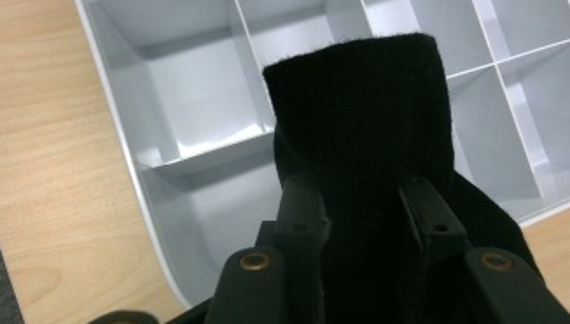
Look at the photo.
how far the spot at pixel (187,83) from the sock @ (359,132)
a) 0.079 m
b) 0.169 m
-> b
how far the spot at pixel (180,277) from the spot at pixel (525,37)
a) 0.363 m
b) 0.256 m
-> b
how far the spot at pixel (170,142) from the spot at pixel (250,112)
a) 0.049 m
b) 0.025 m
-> a
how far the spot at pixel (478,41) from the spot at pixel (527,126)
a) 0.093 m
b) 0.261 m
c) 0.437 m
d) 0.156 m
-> a
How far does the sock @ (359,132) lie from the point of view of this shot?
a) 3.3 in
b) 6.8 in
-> a
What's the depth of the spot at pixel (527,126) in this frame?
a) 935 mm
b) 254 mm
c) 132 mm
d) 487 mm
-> b
